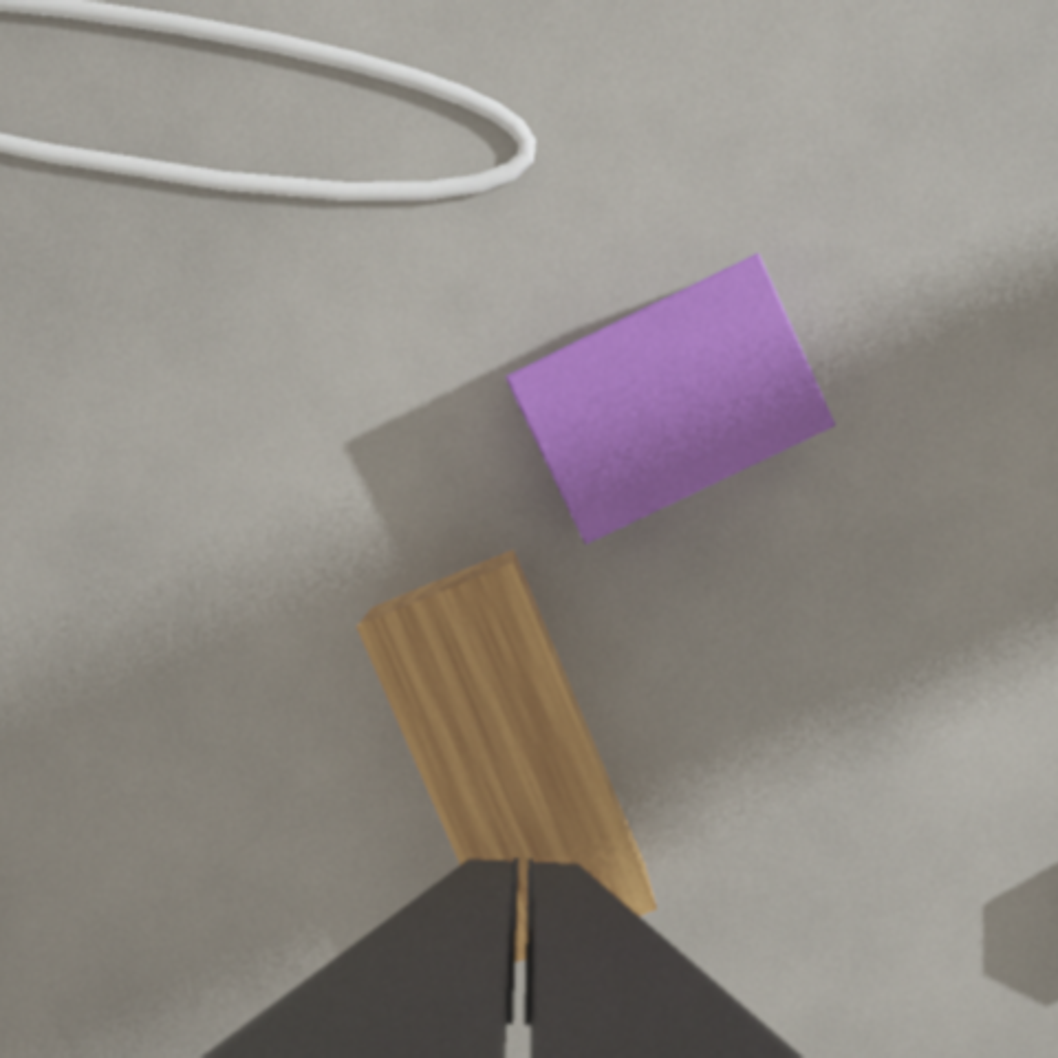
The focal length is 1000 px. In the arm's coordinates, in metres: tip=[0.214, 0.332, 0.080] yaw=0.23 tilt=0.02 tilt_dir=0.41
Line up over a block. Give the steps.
Block: at (501, 730)
Spot straight below the gripper: (522, 765)
Gap right in the image ≈ -0.004 m
Gap up in the image ≈ 0.006 m
Image right, in the arm's axes = (cos(yaw), sin(yaw)) = (cos(0.23), sin(0.23)) = (0.974, 0.228)
Image up, in the arm's axes = (-sin(yaw), cos(yaw)) = (-0.228, 0.974)
Move = gap right · image right + gap up · image up = -0.004 · (0.974, 0.228) + 0.006 · (-0.228, 0.974) = (-0.005, 0.005) m
New position = tip + move = (0.214, 0.332) + (-0.005, 0.005) = (0.209, 0.337) m
Length of the move = √((-0.005)² + 0.005²) = 0.007 m
Lined up before the move (within 0.02 m)? 0.007 < 0.02, so yes
